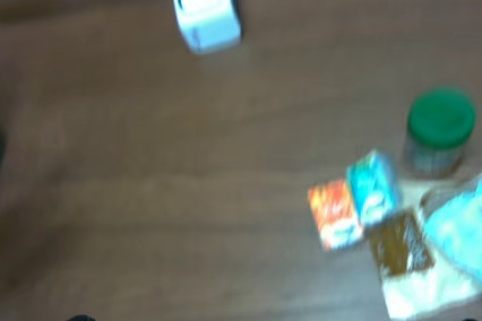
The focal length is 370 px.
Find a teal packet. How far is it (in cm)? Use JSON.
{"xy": [370, 174], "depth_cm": 42.0}
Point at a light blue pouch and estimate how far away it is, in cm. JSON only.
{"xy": [481, 241], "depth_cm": 36.1}
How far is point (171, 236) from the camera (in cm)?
51.0
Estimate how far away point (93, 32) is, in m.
0.70
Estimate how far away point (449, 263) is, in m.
0.39
